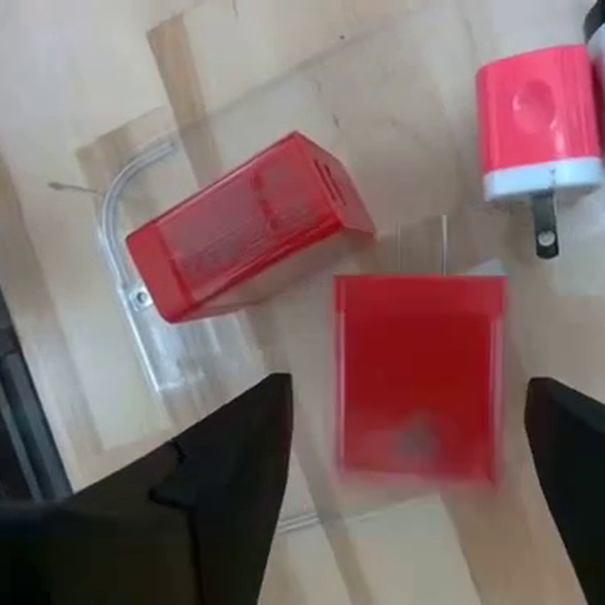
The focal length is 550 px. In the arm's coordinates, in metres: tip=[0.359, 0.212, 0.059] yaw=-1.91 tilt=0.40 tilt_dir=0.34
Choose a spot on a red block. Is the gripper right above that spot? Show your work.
Red block: pixel (417, 378)
Where the gripper would land: (433, 370)
Gap right in the picture ≈ -0.004 m
Gap up in the picture ≈ -0.003 m
Picture right, in the arm's axes = (cos(yaw), sin(yaw)) = (cos(-1.91), sin(-1.91)) = (-0.333, -0.943)
Picture up, in the arm's axes = (-sin(yaw), cos(yaw)) = (0.943, -0.333)
Move = gap right × picture right + gap up × picture up = -0.004 × (-0.333, -0.943) + (-0.003) × (0.943, -0.333) = (-0.001, 0.005) m
Goal = tip + move = (0.359, 0.212) + (-0.001, 0.005) = (0.358, 0.217) m
Distance to move = √((-0.001)² + 0.005²) = 0.005 m
Lined up (within 0.02 m)? 0.005 < 0.02, so yes
